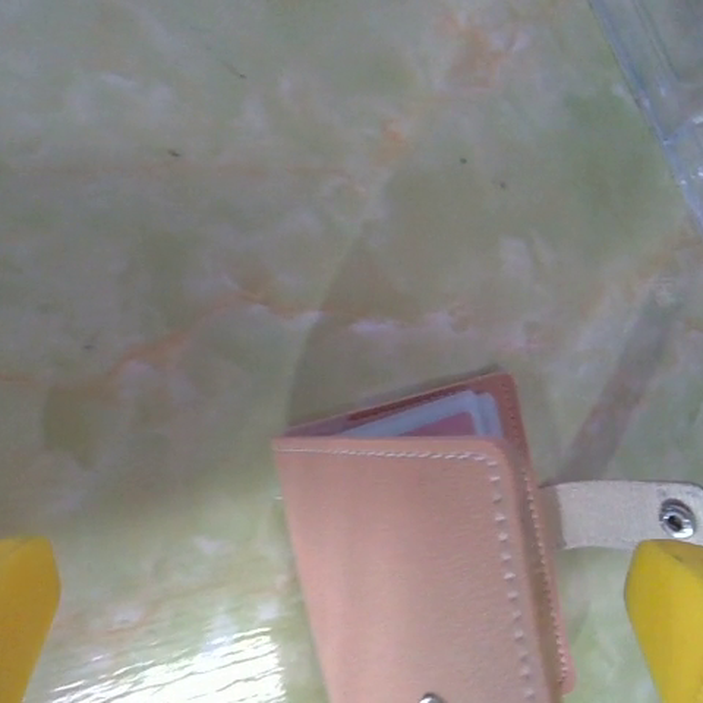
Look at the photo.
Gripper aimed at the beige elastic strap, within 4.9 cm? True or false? False.
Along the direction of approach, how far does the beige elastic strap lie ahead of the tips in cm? Roughly 7 cm.
